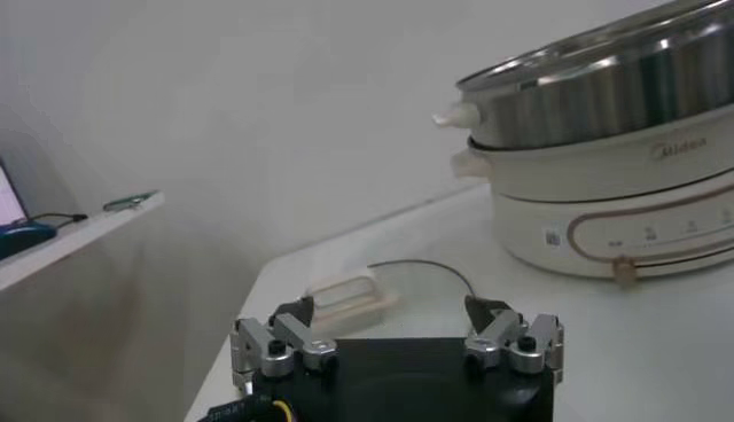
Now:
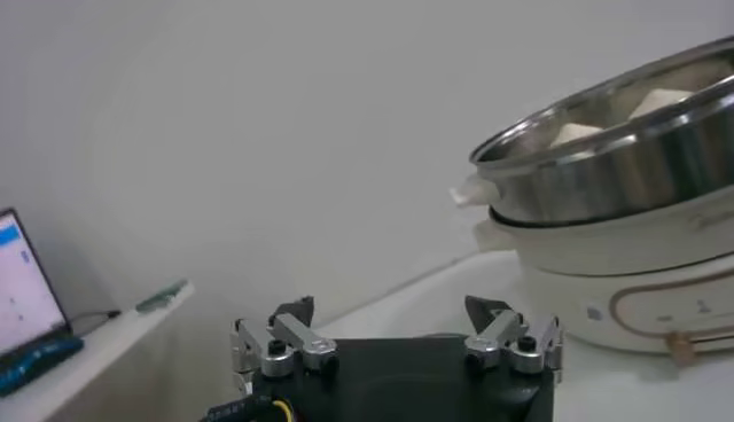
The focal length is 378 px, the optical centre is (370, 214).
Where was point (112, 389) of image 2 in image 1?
[77, 296]
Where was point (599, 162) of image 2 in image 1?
[579, 83]
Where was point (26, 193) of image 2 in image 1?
out of view
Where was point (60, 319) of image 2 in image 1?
[21, 216]
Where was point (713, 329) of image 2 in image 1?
[654, 255]
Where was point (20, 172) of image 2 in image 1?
out of view
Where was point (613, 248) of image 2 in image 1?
[579, 173]
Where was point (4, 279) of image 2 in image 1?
out of view
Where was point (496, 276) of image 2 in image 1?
[466, 216]
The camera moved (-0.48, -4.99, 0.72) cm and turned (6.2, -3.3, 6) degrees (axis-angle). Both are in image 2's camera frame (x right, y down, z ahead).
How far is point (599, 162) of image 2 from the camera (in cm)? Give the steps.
Match in image 1: (579, 83)
Lens distortion: small
With the camera's turn undone = (579, 83) rotated by (-6.2, 3.3, -6) degrees = (588, 102)
Disparity in y = 102 − 162 = -60 px
Pixels from centre = 102 − 214 = -112 px
Depth = (focal length × move down − pixels from centre × move ahead) ÷ disparity = (378 × (-4.99) − (-112) × 0.72) ÷ (-60) = (-1886.22 − (-80.64)) ÷ (-60) = -1805.58 ÷ (-60) = 30.1 cm
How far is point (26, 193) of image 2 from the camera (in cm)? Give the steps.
Match in image 1: out of view, so can't triangulate
Estimated depth ≈ 72.9 cm
